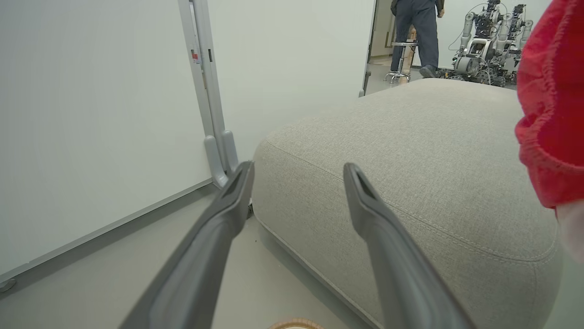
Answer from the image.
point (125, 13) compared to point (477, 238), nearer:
point (477, 238)
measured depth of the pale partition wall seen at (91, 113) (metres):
0.503
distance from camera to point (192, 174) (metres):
0.746
